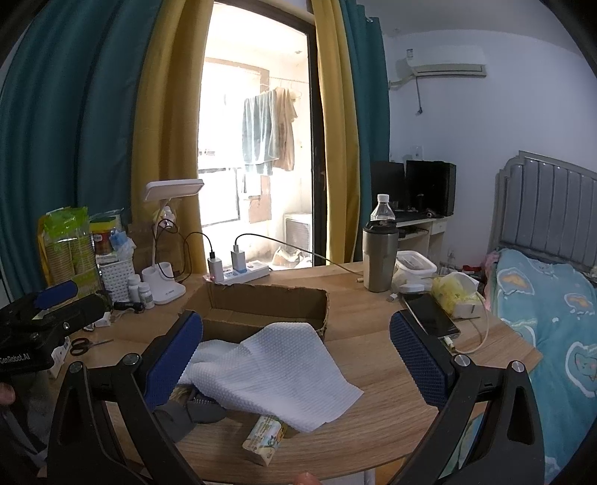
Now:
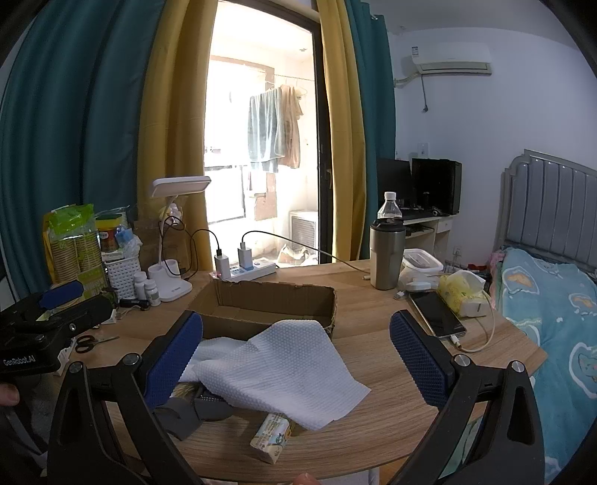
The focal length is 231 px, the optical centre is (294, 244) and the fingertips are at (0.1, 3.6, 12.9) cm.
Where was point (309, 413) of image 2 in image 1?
[301, 416]
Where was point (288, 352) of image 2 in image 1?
[280, 355]
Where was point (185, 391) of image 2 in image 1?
[178, 394]
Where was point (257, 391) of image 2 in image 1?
[249, 393]
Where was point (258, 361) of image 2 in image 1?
[250, 364]
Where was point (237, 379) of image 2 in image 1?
[230, 382]
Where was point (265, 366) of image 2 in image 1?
[257, 369]
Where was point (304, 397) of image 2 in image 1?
[296, 400]
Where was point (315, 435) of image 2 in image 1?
[308, 437]
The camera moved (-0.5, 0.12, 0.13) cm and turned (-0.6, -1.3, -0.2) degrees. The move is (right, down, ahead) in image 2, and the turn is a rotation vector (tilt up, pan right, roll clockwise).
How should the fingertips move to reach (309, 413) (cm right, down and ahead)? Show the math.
Same point in image 1: (301, 416)
Lens distortion: too large to triangulate
Depth ≈ 20.2 cm
Right of the camera ≈ 1.6 cm
Down from the camera ≈ 18.5 cm
From the fingertips = (right, down, depth) - fingertips = (1.6, 18.5, 20.2) - (0.1, 3.6, 12.9) = (1.5, 14.9, 7.3) cm
Between the fingers? no
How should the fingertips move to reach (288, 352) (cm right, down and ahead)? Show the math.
Same point in image 1: (280, 355)
Lens distortion: small
With the camera's turn undone = (280, 355) rotated by (0.6, 1.3, 0.2) degrees = (285, 352)
Parallax in x = 285 - 288 = -3 px, too small to triangulate
Depth ≈ 29.8 cm
Right of the camera ≈ -0.9 cm
Down from the camera ≈ 15.2 cm
From the fingertips = (right, down, depth) - fingertips = (-0.9, 15.2, 29.8) - (0.1, 3.6, 12.9) = (-1.0, 11.6, 16.9) cm
Between the fingers? no
